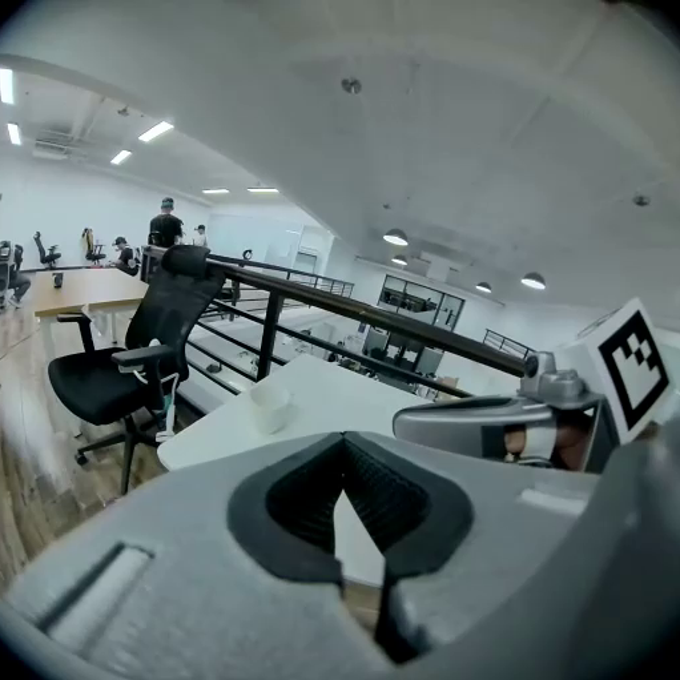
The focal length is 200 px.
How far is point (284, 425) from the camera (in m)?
0.40
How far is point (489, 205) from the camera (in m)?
3.02
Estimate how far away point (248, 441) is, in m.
0.34
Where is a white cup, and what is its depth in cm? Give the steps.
Position in the image: (270, 401)
Endpoints: (263, 433), (272, 384)
Size in pixels = √((272 − 263)² + (433 − 384)²) = 50 px
True size ≈ 9.9 cm
Depth = focal length × true size / size in pixels = 200 × 9.9 / 50 = 39.6 cm
